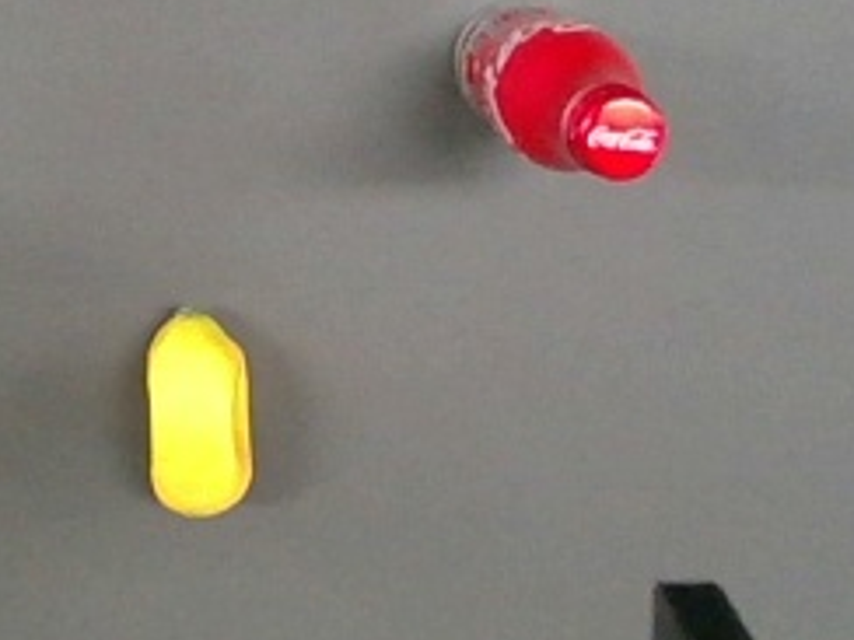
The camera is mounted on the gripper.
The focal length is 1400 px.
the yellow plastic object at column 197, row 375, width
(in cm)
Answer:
around 4.0 cm
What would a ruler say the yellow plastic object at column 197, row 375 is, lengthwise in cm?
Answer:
around 8.4 cm
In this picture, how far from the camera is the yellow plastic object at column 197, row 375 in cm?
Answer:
around 56.7 cm
